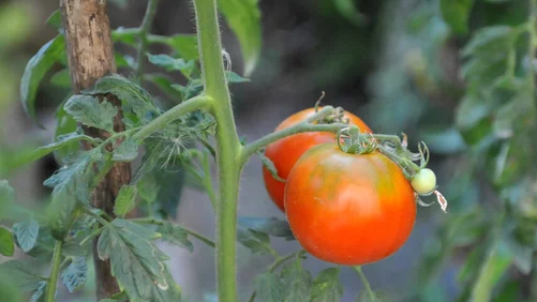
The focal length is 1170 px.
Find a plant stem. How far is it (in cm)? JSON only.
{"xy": [222, 133], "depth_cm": 62.1}
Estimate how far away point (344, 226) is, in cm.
61.9
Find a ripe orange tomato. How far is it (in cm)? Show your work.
Location: (348, 205)
Endpoints: (287, 182), (412, 228)
Span in pixels = sqrt((412 - 287)^2 + (228 - 182)^2) = 133 px
Real span: about 7.1 cm
Distance from the camera = focal length * real span / span in pixels = 1170 * 7.1 / 133 = 62.5 cm
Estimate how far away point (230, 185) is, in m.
0.630
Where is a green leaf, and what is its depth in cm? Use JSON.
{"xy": [144, 274], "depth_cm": 57.8}
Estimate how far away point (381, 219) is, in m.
0.619
